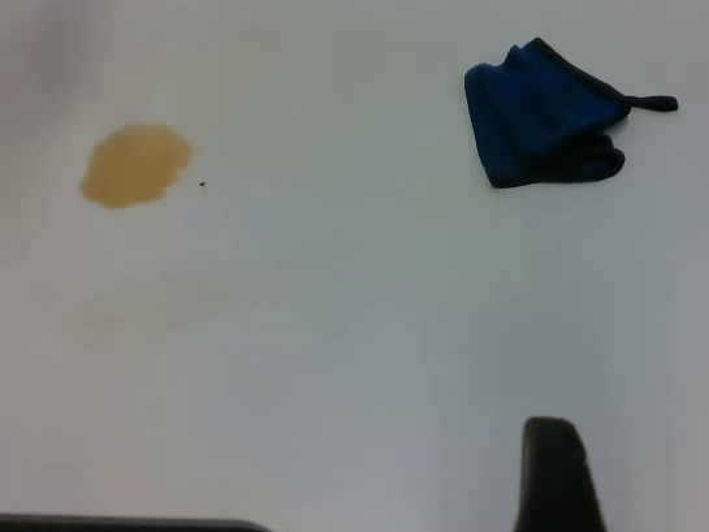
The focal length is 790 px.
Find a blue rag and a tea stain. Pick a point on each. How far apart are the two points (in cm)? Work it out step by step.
Blue rag: pixel (547, 133), depth ≈ 59.2 cm
Tea stain: pixel (133, 165), depth ≈ 61.1 cm
Offset in the image plane ≈ 31.5 cm
Depth offset = 61.1 - 59.2 = 1.9 cm
Total distance = sqrt(offset in the image plane^2 + depth offset^2) = sqrt(31.5^2 + 1.9^2) = 31.6 cm
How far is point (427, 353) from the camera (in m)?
0.514
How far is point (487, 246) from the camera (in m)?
0.557
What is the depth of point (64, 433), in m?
0.495
